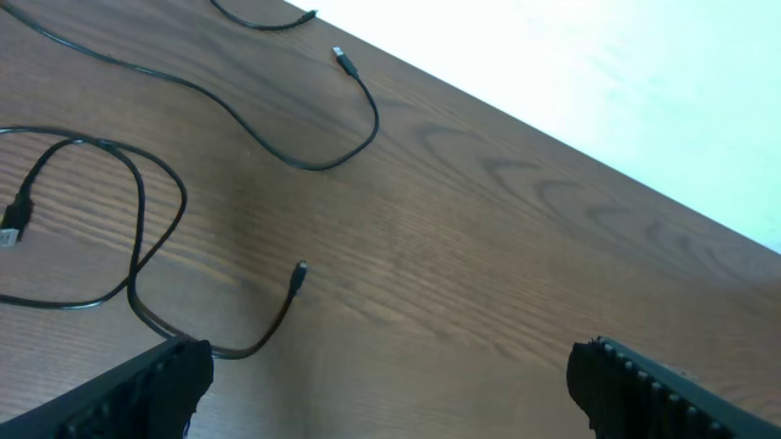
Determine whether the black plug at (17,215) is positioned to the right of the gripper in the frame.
no

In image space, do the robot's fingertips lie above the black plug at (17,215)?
no

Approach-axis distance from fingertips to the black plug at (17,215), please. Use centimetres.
22.2

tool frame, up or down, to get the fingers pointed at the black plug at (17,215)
down

